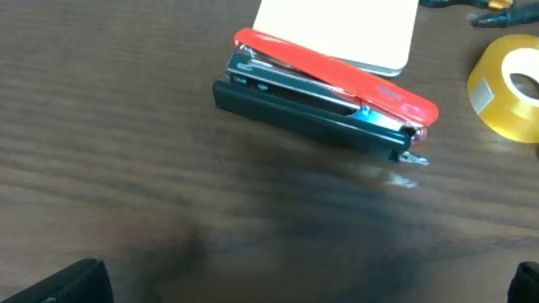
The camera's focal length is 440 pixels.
Can you estimate how wide the stapler actually is?
[A] 3.8 cm
[B] 1.9 cm
A
So how long's the stapler?
[A] 32.7 cm
[B] 9.6 cm
[C] 17.7 cm
[D] 60.3 cm
B
How far does the stapler lie from the point of view of this shot?
[A] 19.8 cm
[B] 32.5 cm
A
What distance is there between the stapler at pixel (290, 86) and the tape roll at pixel (530, 119)?
[A] 11.5 cm
[B] 23.7 cm
[C] 5.6 cm
[D] 2.7 cm
A
